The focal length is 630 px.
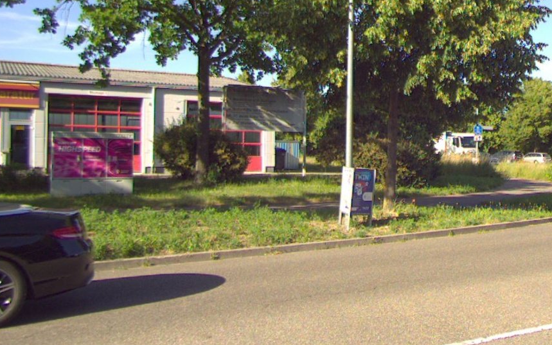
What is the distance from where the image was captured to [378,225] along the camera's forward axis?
12.5m

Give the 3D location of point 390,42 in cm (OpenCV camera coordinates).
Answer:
(242, -266, 1314)

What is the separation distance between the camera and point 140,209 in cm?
1490

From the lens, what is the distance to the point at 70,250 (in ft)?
22.1

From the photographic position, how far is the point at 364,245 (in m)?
10.8

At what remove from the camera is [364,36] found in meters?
12.9

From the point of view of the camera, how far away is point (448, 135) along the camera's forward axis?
185ft

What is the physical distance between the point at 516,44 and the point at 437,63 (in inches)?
88.2

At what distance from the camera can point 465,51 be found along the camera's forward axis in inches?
474

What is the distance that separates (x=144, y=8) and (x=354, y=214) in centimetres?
1160

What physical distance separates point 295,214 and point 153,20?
7979 millimetres

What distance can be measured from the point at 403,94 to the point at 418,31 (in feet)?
5.02

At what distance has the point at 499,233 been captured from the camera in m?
12.0

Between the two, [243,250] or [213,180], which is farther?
[213,180]

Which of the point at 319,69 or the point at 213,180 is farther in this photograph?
the point at 213,180

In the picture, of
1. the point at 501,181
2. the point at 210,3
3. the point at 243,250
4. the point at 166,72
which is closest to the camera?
the point at 243,250

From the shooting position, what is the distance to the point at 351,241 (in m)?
11.3

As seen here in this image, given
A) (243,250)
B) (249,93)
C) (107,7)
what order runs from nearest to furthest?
1. (243,250)
2. (107,7)
3. (249,93)

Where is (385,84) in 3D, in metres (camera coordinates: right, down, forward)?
(2.44, -1.90, 13.99)

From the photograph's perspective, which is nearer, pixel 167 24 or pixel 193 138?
pixel 167 24

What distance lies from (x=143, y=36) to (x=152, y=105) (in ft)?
37.3

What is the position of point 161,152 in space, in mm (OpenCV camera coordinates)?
(-3600, -641, 21653)

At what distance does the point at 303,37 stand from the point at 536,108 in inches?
2694
